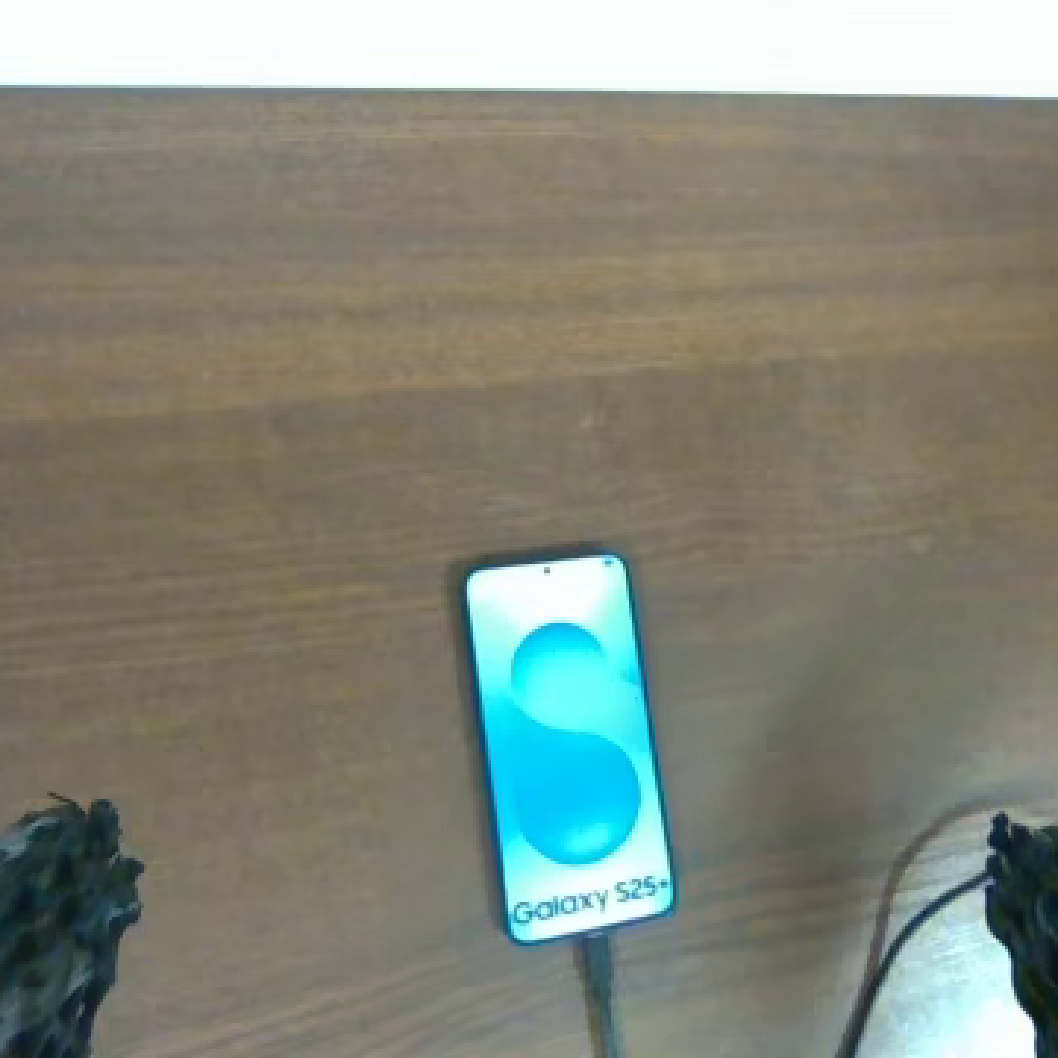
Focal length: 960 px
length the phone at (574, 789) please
6.2 in
